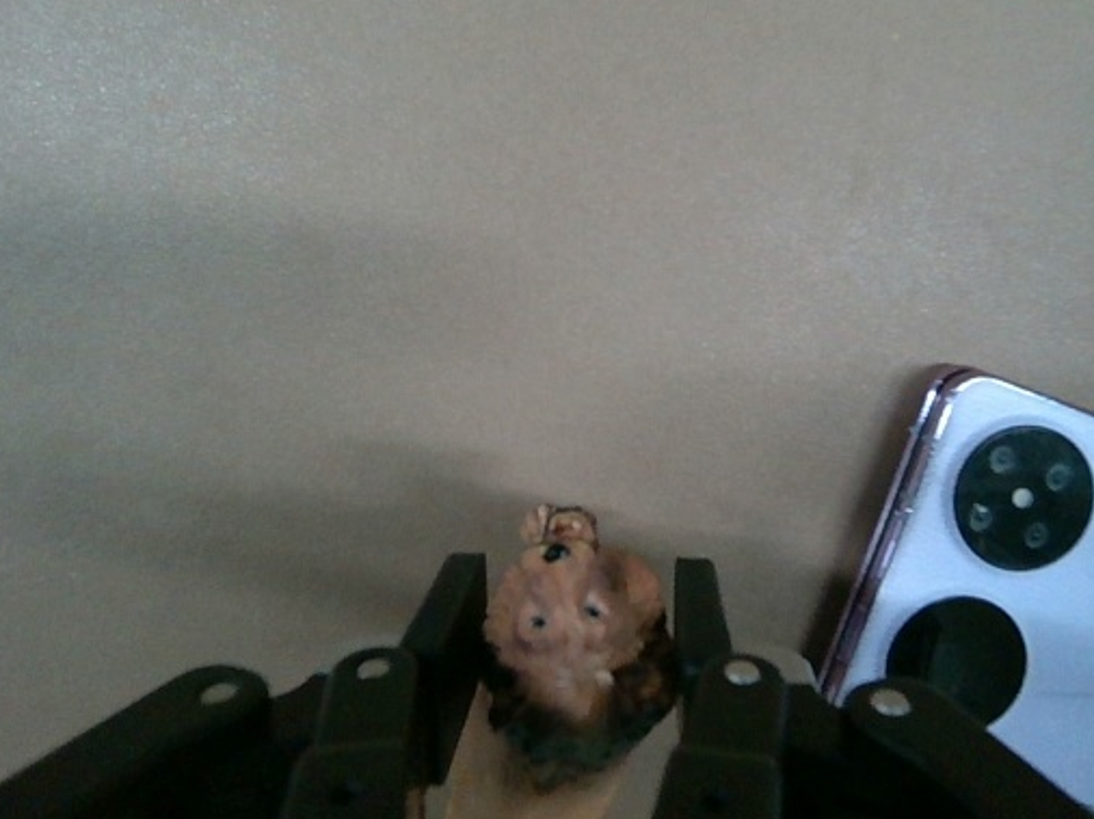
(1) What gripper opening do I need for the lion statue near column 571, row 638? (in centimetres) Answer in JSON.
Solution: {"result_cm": 2.9}
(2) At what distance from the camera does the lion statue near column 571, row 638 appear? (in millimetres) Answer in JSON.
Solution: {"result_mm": 125}
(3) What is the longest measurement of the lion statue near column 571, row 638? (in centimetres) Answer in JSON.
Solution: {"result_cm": 4.1}
